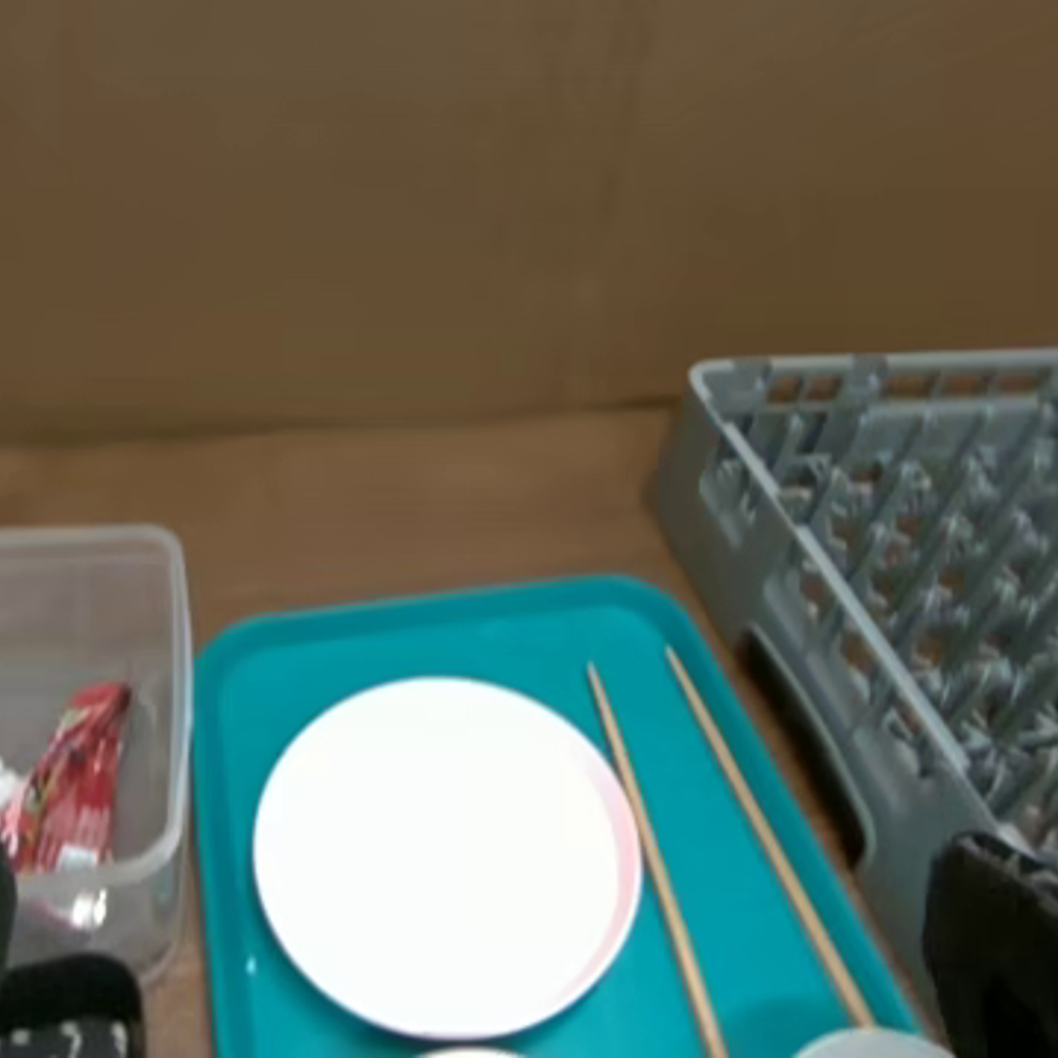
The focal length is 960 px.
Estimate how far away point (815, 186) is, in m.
0.67
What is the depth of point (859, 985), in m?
0.45
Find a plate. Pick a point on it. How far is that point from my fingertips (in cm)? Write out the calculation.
Where the fingertips would meet: at (463, 869), depth ≈ 9.5 cm
Plate: at (448, 841), depth ≈ 47.6 cm
Forward = object depth - fingertip depth = 47.6 - 9.5 = 38.1 cm
Right of the fingertips ≈ -1.2 cm
Down from the fingertips ≈ 12.1 cm
Straight-line distance = sqrt(forward^2 + right^2 + down^2) = sqrt(38.1^2 + (-1.2)^2 + 12.1^2) = 40.0 cm
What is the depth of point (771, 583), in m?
0.56
